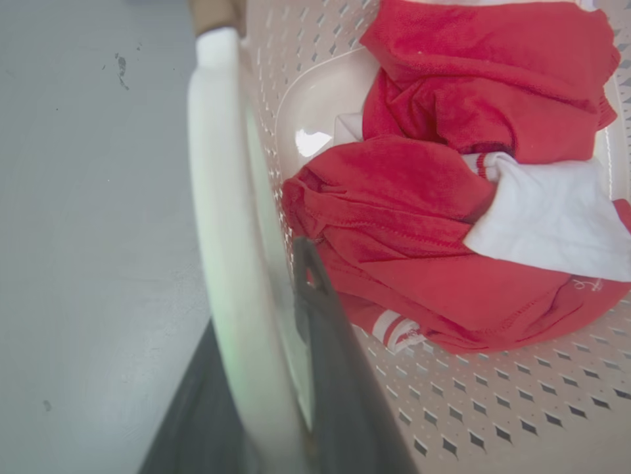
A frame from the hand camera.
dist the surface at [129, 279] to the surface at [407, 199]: 33.9 centimetres
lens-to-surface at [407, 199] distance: 20.3 centimetres
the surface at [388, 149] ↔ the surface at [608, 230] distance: 14.7 centimetres
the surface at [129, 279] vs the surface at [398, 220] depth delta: 17.4 centimetres
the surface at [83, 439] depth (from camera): 36.8 centimetres
